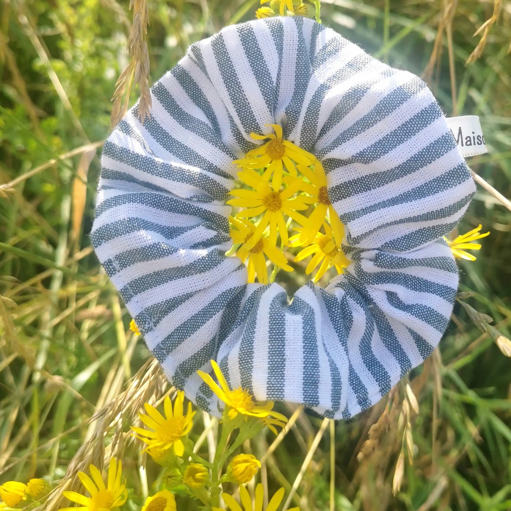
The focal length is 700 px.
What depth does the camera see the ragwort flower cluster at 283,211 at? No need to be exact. ~19 centimetres
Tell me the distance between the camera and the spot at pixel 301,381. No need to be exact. ~17 centimetres
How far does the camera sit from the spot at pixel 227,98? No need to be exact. ~19 centimetres
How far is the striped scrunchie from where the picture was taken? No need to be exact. ~19 centimetres
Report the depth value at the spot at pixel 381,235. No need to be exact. ~19 centimetres
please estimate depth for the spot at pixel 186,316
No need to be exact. ~18 centimetres
